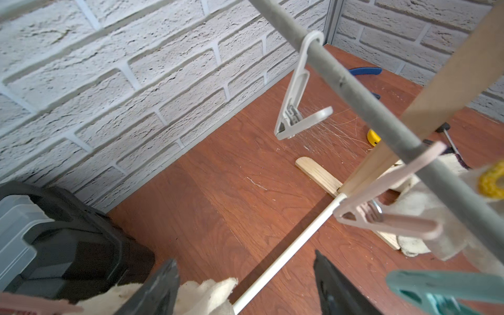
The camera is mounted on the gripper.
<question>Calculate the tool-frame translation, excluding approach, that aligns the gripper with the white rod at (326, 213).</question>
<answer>right 14.4 cm; down 13.7 cm</answer>
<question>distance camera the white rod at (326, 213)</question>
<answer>about 32.4 cm</answer>
